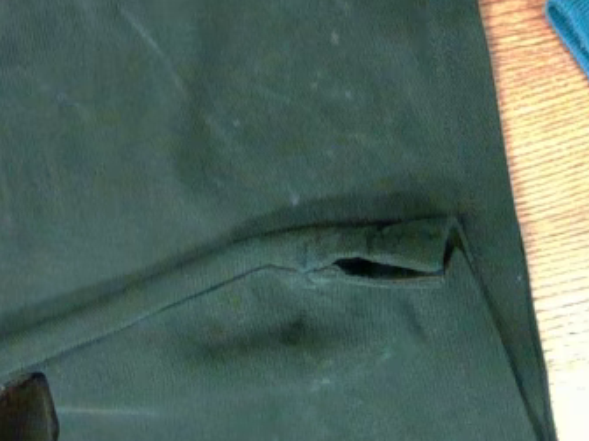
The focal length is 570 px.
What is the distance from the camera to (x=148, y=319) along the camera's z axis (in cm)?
20.8

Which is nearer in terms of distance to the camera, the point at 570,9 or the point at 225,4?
the point at 570,9

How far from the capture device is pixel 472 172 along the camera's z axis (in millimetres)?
191

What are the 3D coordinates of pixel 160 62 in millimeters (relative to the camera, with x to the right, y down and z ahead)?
(-46, -56, 200)

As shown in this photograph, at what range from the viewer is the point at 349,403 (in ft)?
0.662

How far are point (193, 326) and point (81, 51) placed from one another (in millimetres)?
105

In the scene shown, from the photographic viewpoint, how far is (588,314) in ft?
0.628

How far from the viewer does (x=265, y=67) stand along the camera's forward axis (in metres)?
0.196

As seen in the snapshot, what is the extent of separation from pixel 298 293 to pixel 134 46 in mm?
104

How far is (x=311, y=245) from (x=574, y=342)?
0.321 feet

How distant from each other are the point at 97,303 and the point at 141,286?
0.017 meters

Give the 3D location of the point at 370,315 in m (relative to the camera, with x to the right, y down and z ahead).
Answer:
(0.027, 0.033, 0.198)

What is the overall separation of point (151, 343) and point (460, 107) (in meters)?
0.136

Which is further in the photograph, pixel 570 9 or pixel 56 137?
pixel 56 137

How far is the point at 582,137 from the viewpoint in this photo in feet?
0.613

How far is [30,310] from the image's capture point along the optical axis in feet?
0.699

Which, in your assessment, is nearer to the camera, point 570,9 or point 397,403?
point 570,9

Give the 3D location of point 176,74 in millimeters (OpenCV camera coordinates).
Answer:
(-41, -51, 200)

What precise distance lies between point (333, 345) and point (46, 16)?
0.504ft

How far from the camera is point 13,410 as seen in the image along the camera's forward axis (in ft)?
0.284

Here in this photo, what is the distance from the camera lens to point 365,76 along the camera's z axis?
0.632 ft
